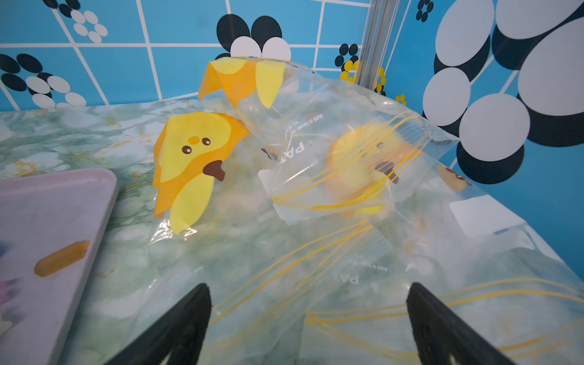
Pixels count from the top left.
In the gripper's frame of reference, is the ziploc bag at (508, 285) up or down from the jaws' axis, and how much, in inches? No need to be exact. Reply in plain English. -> In the gripper's frame, the vertical correction needed to align with the ziploc bag at (508, 285) is 3 in down.
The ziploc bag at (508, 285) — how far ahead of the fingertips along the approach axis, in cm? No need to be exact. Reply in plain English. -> Depth-wise, along the approach, the ziploc bag at (508, 285) lies in front of the fingers by 6 cm.
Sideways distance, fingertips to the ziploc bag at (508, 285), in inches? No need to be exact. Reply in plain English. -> In the left-right direction, the ziploc bag at (508, 285) is displaced from the claw by 7 in right.
